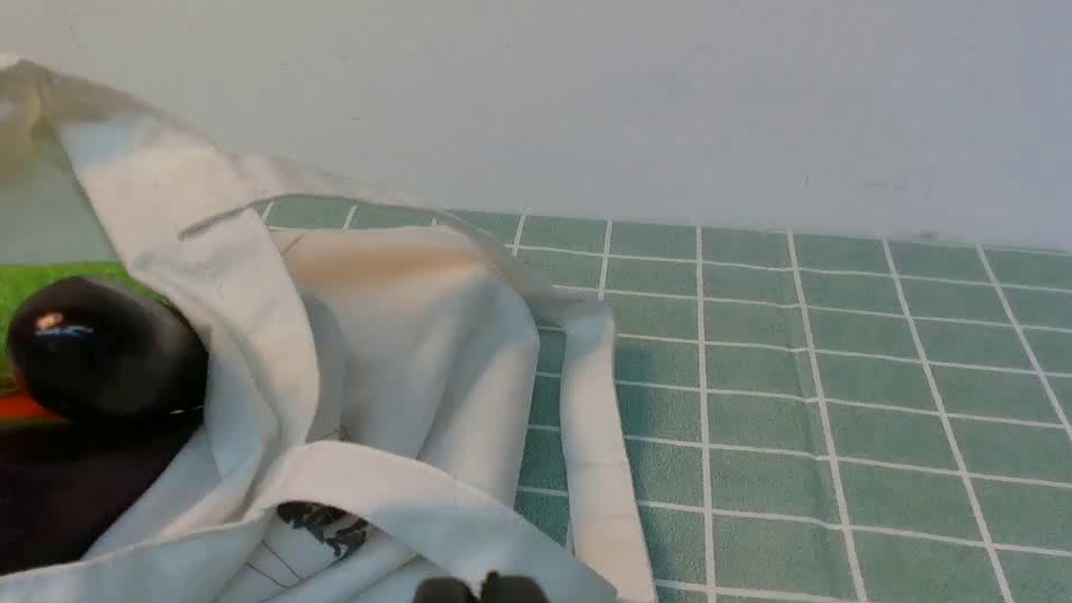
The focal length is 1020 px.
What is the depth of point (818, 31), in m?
0.465
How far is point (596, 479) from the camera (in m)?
0.364
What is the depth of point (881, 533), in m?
0.349
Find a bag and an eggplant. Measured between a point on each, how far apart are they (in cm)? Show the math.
Bag: pixel (329, 498), depth ≈ 27.1 cm
Eggplant: pixel (103, 349), depth ≈ 28.2 cm
Gap in the image plane ≈ 7.5 cm
Depth gap = 28.2 - 27.1 = 1.1 cm
Straight-line distance = √(gap in the image plane² + depth gap²) = √(7.5² + 1.1²) = 7.6 cm
